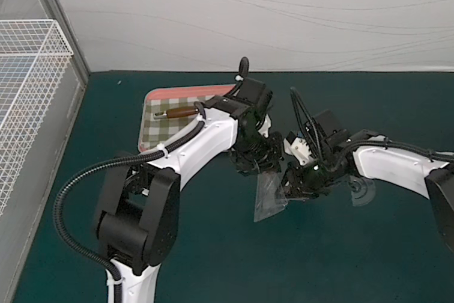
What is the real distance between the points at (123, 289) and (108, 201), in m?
0.124
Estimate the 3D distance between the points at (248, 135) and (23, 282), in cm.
55.5
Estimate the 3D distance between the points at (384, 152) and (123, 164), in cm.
39.0
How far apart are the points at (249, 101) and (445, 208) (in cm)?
38.1
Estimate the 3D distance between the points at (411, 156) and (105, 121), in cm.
80.0
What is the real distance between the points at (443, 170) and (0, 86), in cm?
74.6
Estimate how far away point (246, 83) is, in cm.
81.2
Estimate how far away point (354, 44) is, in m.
1.226
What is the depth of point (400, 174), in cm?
65.7
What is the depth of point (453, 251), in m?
0.590
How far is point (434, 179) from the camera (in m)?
0.570
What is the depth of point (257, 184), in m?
1.016
